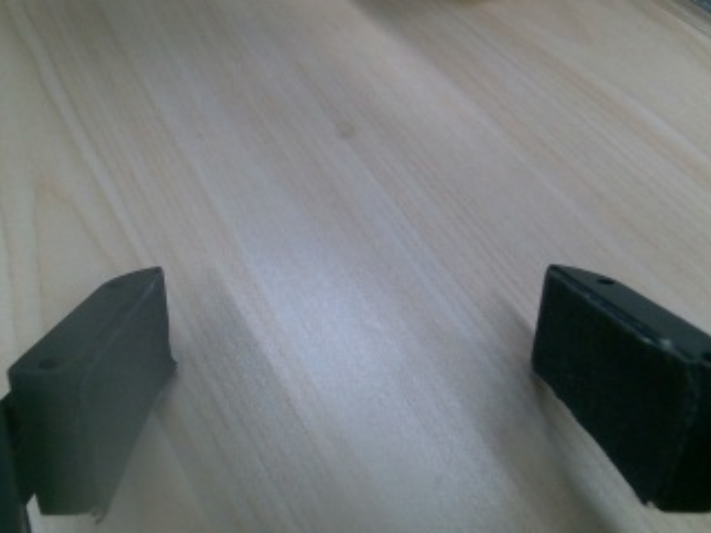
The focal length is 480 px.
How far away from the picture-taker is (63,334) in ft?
0.206

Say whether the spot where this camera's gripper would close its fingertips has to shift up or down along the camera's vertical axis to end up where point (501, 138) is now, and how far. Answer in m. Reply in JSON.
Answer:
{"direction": "up", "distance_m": 0.042}

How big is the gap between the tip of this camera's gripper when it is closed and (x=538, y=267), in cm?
4.5

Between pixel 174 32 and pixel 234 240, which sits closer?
pixel 234 240

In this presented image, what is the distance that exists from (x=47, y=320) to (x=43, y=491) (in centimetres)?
5.6

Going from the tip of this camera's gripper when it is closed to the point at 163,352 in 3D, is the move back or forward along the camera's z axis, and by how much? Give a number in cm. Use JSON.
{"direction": "back", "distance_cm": 2.6}

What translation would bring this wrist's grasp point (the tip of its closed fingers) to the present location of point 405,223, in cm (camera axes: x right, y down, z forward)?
(1.4, -1.7, 0.9)

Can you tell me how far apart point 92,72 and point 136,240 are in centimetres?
6.7

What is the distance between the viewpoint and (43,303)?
10.4 centimetres

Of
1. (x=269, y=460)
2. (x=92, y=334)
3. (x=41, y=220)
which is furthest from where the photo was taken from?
(x=41, y=220)

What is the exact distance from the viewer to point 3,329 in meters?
0.100

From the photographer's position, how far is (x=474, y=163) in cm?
13.2

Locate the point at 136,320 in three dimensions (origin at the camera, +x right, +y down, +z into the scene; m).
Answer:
(-0.034, 0.009, 0.073)

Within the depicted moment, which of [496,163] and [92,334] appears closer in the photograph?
[92,334]

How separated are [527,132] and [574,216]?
29mm

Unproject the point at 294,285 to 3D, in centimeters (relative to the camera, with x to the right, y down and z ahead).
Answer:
(-1.4, 0.4, 11.1)

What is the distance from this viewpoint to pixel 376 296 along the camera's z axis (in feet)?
0.363

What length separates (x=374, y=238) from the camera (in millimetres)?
118

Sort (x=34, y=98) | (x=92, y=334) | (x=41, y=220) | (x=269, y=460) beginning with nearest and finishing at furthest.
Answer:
(x=92, y=334) < (x=269, y=460) < (x=41, y=220) < (x=34, y=98)

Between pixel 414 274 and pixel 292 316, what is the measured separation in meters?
0.030

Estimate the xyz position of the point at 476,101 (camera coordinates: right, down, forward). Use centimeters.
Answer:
(3.5, -4.8, 14.4)

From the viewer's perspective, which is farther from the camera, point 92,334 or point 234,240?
point 234,240

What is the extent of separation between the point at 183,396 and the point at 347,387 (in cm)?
3.4

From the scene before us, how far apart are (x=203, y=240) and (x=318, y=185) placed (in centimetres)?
3.3

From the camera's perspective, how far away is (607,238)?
123 millimetres

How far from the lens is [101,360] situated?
6.1 cm

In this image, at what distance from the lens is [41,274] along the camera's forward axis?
0.353ft
